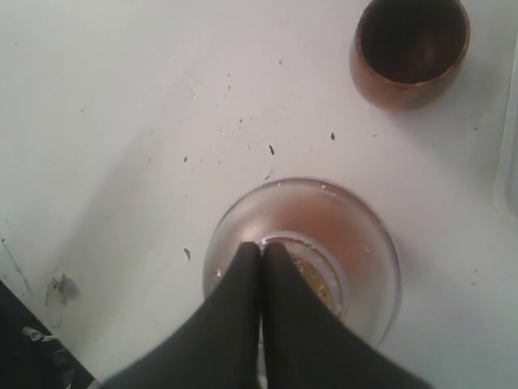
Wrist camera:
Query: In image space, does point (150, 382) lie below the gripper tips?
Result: Yes.
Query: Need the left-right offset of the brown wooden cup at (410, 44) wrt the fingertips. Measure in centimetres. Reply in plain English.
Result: Centering the tool tip on the brown wooden cup at (410, 44) calls for a sideways translation of 11 cm right.
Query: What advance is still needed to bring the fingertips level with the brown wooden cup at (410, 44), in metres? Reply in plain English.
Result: The along-axis distance from the fingertips to the brown wooden cup at (410, 44) works out to 0.20 m.
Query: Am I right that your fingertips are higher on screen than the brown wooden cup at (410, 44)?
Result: No.
